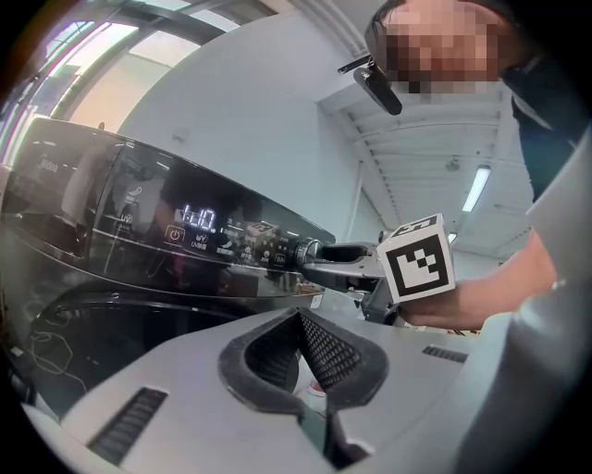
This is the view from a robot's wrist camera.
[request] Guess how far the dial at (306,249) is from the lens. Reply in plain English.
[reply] Depth: 221 millimeters.
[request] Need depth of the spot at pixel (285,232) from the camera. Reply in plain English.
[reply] 205 millimeters from the camera.
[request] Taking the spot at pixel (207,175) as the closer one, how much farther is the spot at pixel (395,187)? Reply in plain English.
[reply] That's about 2472 millimeters.
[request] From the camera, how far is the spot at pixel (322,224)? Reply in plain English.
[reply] Estimated at 1543 millimeters.
